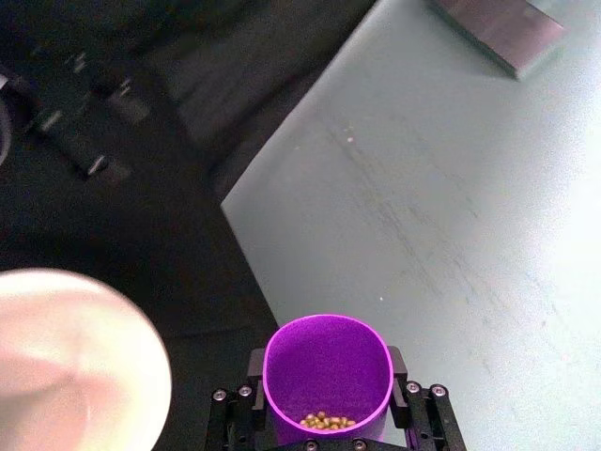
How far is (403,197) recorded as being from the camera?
72.3 cm

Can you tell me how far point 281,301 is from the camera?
85.8 cm

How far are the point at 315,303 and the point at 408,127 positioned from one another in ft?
1.358

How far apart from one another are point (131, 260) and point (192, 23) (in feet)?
1.810

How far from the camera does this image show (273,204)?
35.58 inches

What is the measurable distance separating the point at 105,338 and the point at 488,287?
581 millimetres

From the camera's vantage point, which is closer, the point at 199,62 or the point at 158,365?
the point at 158,365

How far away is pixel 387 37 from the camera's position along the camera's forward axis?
2.590 feet

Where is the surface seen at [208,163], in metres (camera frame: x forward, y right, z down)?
(0.872, -0.214, -0.149)

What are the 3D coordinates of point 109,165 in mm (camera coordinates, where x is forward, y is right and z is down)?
(310, -160, -51)

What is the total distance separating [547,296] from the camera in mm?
574

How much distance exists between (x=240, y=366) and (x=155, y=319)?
10.8 cm

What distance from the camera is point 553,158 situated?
0.593m

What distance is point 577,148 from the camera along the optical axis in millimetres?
578

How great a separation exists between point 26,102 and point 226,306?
0.284m

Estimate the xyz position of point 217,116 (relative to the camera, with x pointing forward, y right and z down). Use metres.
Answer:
(0.858, -0.192, -0.254)

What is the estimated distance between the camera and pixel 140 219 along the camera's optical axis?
17.48 inches

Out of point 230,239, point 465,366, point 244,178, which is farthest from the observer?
point 244,178

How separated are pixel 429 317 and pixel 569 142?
366 mm

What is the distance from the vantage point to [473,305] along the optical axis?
2.064 feet

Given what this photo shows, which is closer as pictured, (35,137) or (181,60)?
(35,137)

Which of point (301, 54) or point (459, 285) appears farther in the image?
point (301, 54)

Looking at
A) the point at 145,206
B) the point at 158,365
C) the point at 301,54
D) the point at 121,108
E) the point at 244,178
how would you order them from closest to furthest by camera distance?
the point at 158,365 < the point at 121,108 < the point at 145,206 < the point at 301,54 < the point at 244,178
